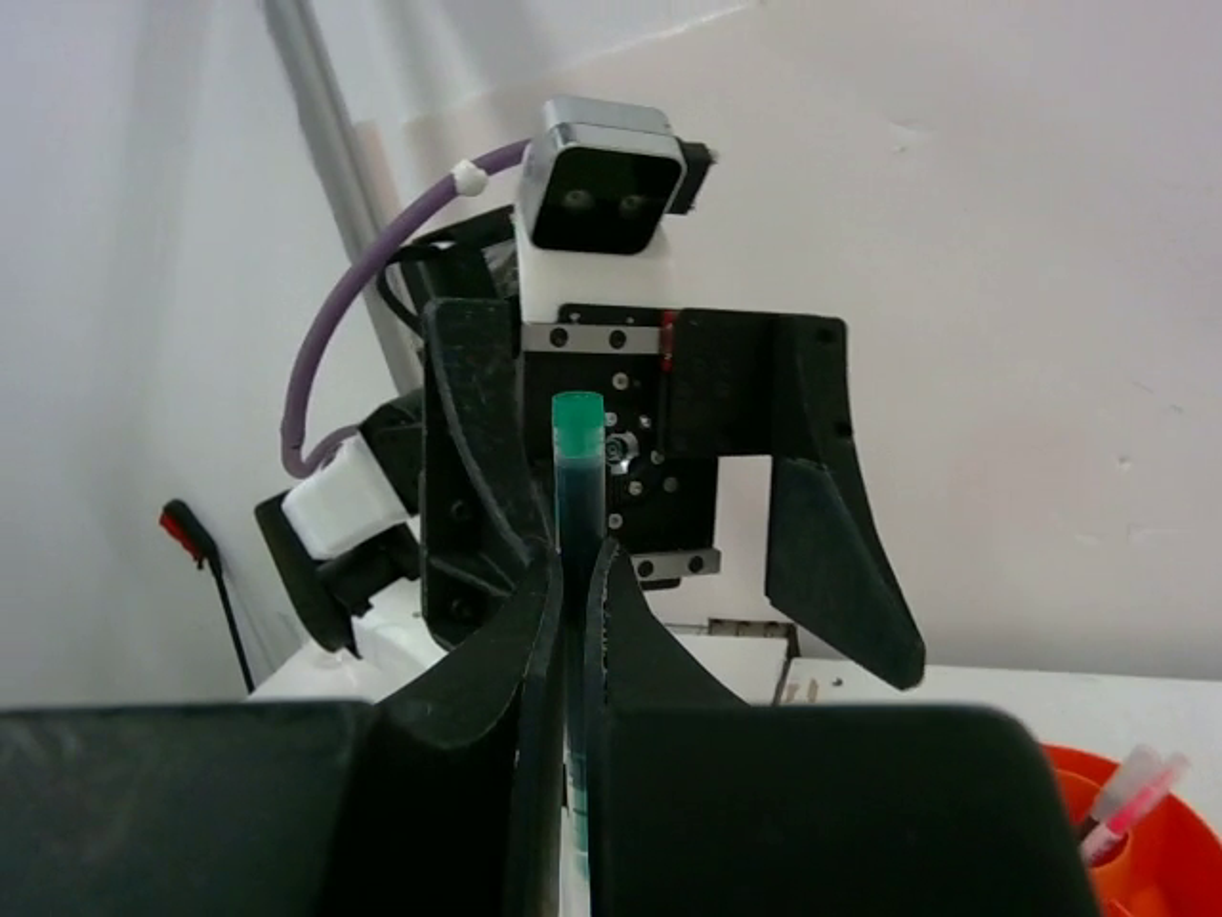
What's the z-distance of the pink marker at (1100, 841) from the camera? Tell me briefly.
That's 362 mm.
